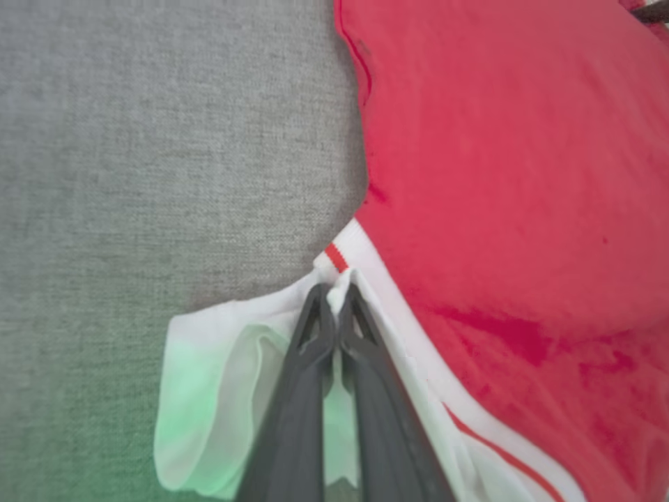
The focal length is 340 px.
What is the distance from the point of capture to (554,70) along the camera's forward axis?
0.578ft

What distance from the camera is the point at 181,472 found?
8.7 cm

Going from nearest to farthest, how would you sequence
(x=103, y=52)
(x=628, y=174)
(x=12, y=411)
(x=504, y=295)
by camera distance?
(x=12, y=411), (x=103, y=52), (x=504, y=295), (x=628, y=174)

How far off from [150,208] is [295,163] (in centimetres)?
4.7

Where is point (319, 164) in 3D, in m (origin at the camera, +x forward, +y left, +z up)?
(0.117, 0.005, 0.030)

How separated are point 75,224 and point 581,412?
188 mm

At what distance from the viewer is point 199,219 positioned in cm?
10.3

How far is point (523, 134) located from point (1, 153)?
20.1 cm

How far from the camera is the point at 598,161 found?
173 mm

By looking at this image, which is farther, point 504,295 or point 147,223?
point 504,295

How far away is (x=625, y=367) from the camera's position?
14.6 cm

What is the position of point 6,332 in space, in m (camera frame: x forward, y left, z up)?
(0.085, 0.083, -0.021)

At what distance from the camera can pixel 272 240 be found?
0.11m

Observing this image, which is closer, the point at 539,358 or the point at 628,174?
the point at 539,358

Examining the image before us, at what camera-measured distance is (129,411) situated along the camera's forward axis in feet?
0.30

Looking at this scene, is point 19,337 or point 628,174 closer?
point 19,337

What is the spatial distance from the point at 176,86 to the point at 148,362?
0.09 metres

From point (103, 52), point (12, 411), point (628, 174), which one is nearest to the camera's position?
point (12, 411)

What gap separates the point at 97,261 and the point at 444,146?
0.13 m

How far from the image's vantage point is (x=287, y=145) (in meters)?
0.12

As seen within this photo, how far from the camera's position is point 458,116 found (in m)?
0.15

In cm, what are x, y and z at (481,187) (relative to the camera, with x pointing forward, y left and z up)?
(14.9, -6.5, 2.8)

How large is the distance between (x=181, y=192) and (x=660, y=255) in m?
0.23
